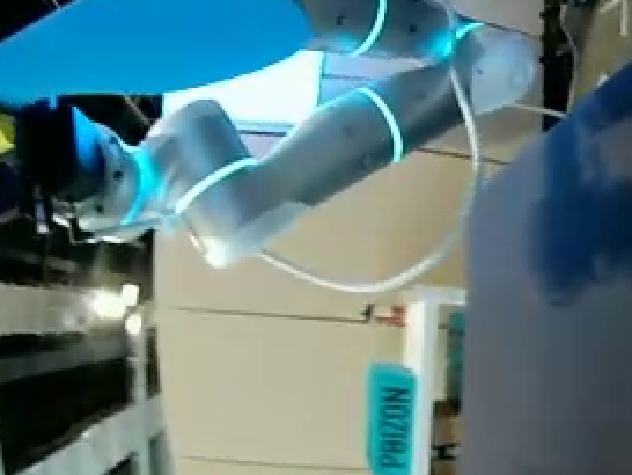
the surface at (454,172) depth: 220 cm
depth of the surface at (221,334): 230 cm
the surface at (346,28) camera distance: 47 cm
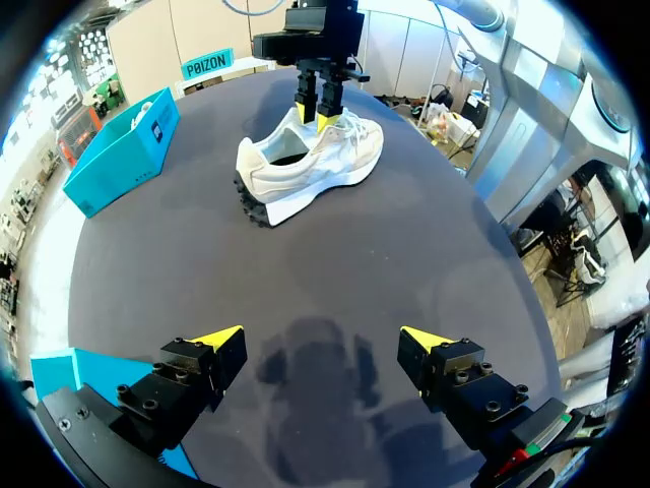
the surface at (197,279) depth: 26 cm
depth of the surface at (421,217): 32 cm
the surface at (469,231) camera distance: 31 cm
